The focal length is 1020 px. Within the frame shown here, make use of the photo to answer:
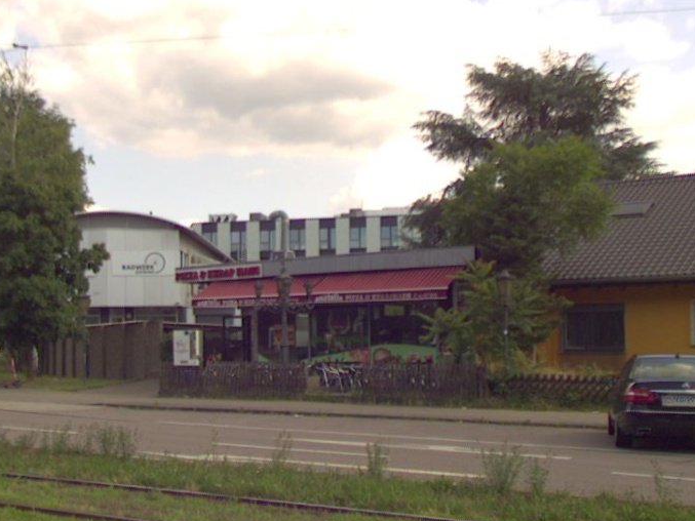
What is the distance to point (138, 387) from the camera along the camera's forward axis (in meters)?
36.3

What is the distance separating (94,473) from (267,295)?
21.2 metres

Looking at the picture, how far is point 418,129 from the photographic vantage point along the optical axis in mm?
63097

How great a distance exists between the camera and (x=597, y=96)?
58.4m

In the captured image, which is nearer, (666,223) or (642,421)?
(642,421)

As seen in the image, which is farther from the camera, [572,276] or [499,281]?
[572,276]

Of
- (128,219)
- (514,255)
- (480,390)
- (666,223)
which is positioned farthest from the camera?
(128,219)

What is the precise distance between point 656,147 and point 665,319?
3462 centimetres

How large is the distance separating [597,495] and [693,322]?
21.1 m

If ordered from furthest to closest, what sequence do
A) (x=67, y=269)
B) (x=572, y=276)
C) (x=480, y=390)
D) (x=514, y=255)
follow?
(x=67, y=269)
(x=572, y=276)
(x=514, y=255)
(x=480, y=390)

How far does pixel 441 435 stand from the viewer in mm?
19143

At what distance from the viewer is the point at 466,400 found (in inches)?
988

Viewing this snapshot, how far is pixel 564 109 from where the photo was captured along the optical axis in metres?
59.3

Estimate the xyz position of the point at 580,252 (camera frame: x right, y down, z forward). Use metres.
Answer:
(7.27, -0.21, 33.39)

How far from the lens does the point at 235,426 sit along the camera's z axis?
21.2 meters

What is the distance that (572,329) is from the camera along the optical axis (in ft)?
105

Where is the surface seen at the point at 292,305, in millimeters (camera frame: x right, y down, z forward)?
(-1734, 1334, 31391)

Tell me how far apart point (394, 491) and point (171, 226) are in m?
54.6

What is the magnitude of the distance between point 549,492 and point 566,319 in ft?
77.3

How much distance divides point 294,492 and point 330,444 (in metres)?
6.84

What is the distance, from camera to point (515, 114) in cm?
5780

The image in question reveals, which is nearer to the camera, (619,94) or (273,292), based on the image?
(273,292)

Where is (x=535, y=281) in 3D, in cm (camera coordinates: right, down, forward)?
(487, 57, 2763)
